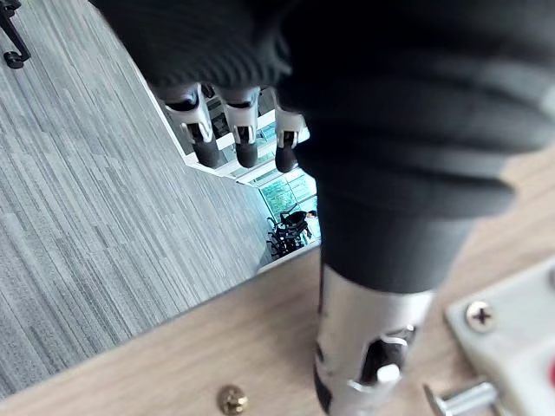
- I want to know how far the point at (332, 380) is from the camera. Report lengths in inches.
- 3.0 inches
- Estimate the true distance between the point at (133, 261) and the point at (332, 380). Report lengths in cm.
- 121.3 centimeters
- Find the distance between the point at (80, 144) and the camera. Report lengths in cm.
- 113.3 centimeters
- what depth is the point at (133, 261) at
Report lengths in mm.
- 1094 millimeters
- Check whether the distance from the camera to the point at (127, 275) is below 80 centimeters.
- no
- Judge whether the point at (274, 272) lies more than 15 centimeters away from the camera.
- no
